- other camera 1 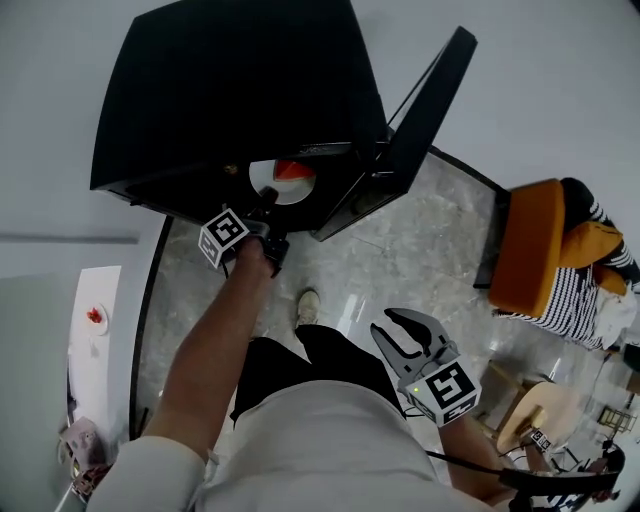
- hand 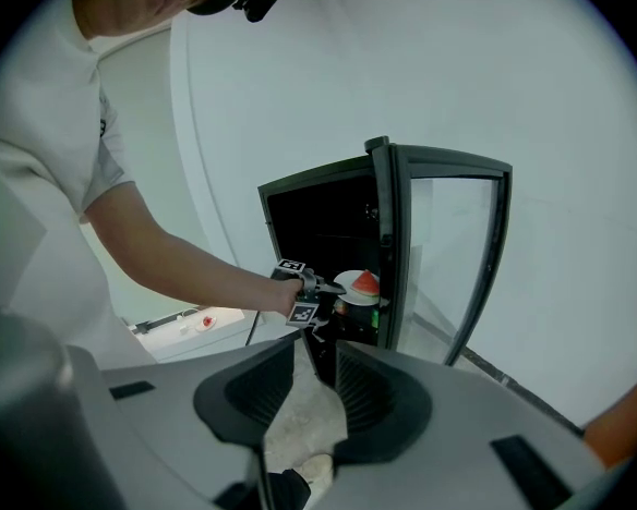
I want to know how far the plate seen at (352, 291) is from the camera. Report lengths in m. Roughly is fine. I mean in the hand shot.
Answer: 0.44
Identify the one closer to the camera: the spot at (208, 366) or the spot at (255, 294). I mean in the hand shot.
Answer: spot at (208, 366)
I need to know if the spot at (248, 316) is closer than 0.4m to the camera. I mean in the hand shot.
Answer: No.
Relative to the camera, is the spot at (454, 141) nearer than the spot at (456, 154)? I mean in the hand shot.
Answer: No.
